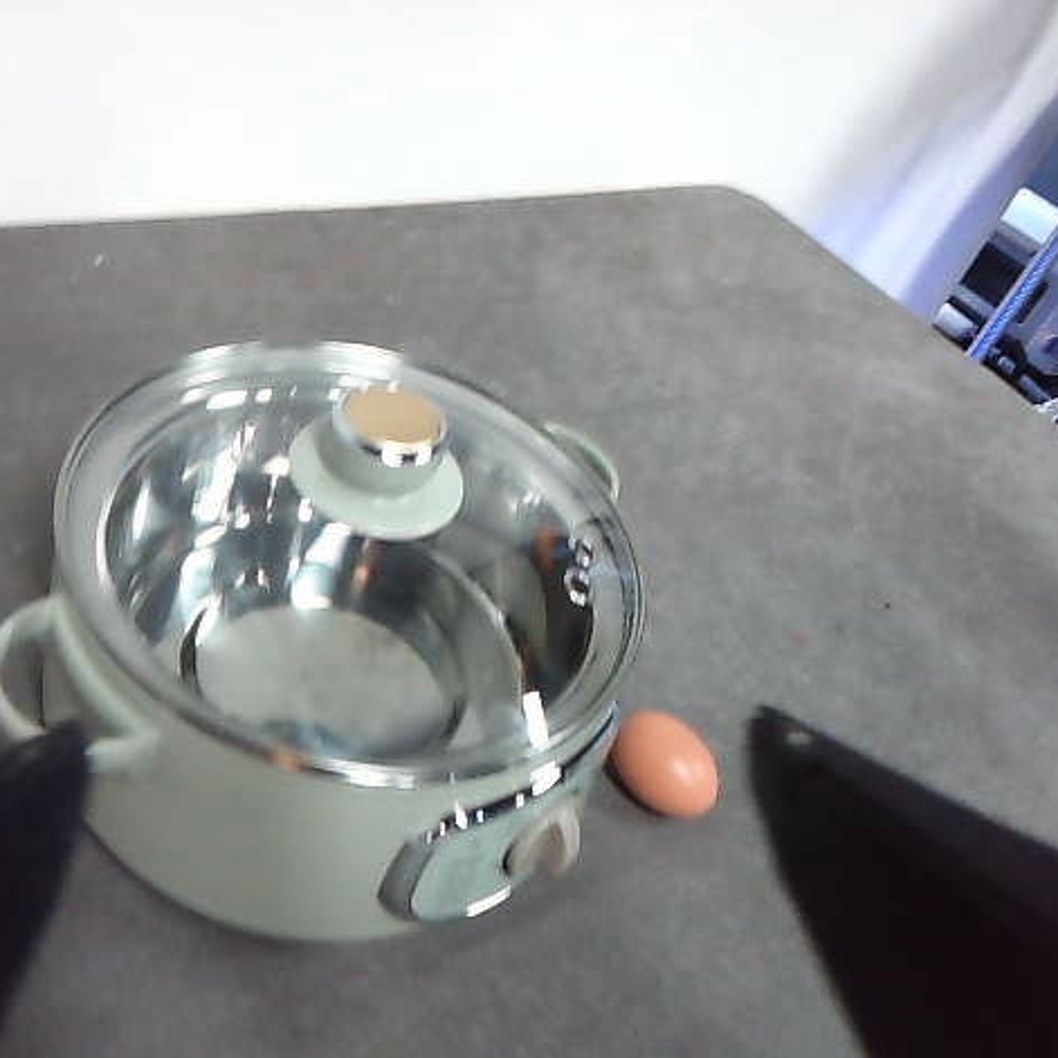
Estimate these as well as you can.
- Which vertical edge of the picture, right or left, is furthest from the lid?
- Right.
- Which side should I shove the lid from, right or left, so it slides out of the frame across the closer side edge?
- Right.
- For a narrow frame that holds only half the photo, right or left, which half should go in so the part of the pot at pixel (338, 623) is excluded?
- Right.
